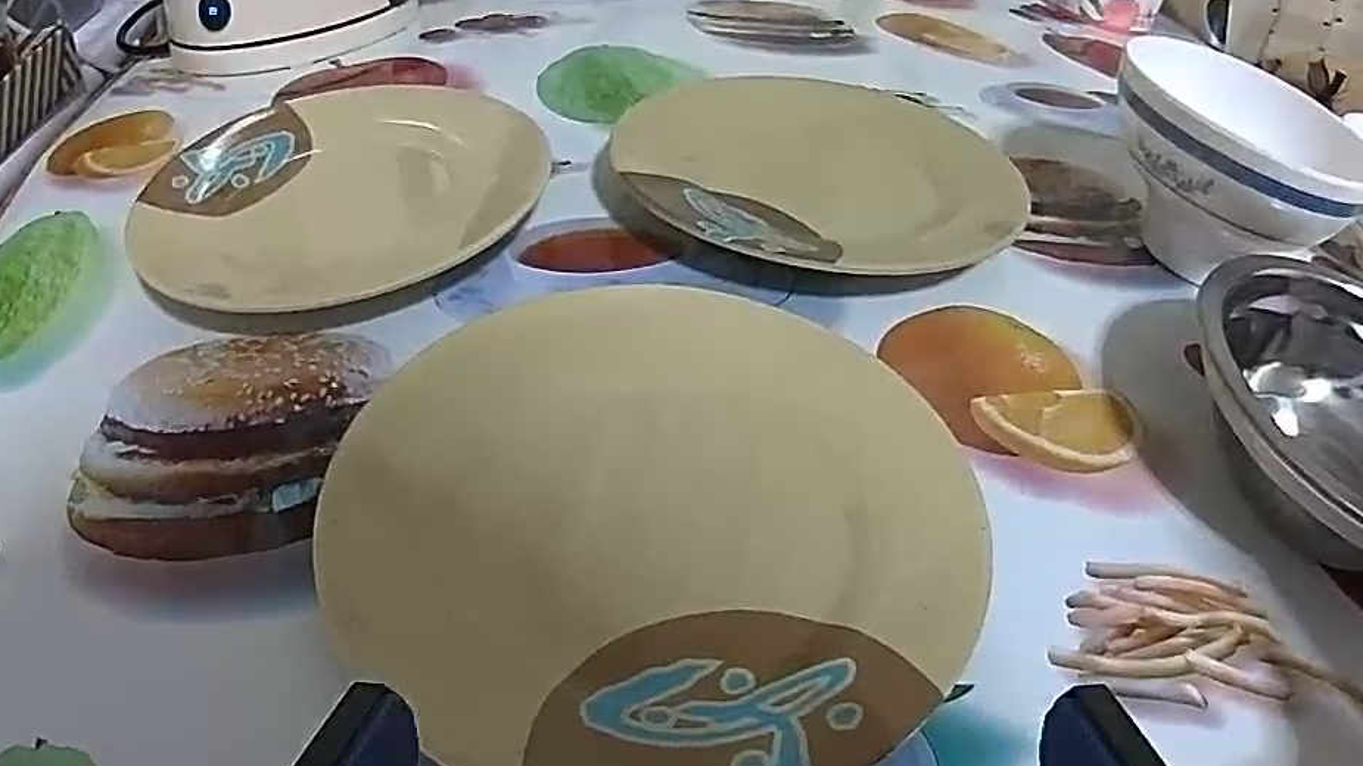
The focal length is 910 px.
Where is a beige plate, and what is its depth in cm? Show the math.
Pixel: (665, 554)
Endpoints: (314, 555), (989, 555)
Apparent span = 989 - 314 = 675 px
Actual span ≈ 14.7 cm
Distance from the camera = focal length * actual span / apparent span = 910 * 14.7 / 675 = 19.8 cm
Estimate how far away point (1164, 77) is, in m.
0.296
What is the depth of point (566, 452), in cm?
21.2
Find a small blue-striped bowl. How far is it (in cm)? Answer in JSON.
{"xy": [1245, 168], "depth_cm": 24.8}
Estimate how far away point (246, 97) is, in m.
0.359
